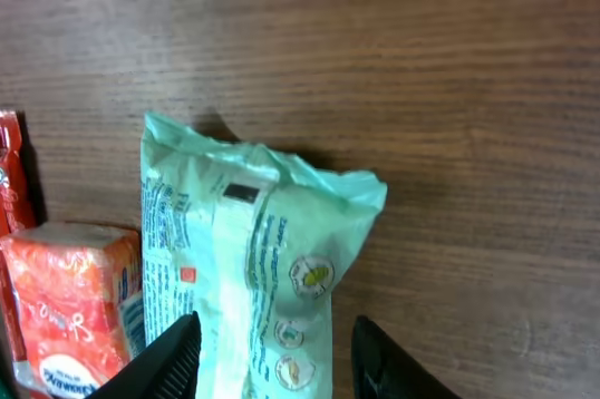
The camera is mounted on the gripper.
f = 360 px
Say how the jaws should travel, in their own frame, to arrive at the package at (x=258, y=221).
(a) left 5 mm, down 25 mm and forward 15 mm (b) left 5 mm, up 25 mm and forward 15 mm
b

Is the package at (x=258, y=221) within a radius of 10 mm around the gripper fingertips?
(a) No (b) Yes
a

